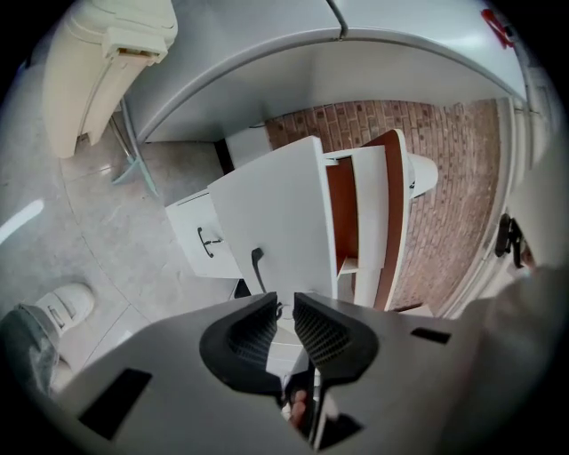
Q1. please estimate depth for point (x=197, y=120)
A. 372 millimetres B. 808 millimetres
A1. A. 372 millimetres

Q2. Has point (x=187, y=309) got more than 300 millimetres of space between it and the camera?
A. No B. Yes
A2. B. Yes

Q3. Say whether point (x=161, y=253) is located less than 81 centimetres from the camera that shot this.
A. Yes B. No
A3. A. Yes

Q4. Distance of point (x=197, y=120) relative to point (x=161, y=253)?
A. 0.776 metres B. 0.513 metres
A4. B. 0.513 metres

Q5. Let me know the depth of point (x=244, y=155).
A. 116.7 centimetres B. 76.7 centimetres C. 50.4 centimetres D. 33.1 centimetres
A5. B. 76.7 centimetres

